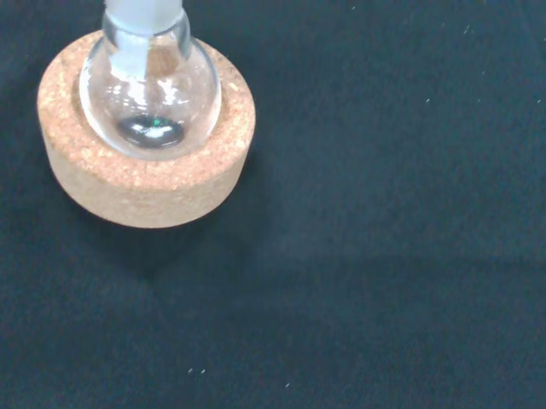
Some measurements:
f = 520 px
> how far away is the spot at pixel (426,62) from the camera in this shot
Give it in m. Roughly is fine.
about 0.28 metres
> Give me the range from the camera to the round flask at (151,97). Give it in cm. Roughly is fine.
about 18 centimetres
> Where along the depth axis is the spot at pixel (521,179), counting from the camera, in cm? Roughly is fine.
about 25 centimetres
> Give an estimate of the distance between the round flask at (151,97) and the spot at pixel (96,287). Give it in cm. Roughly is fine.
about 7 centimetres
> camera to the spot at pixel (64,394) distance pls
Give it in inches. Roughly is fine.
about 7 inches
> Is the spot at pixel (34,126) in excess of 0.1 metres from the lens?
yep
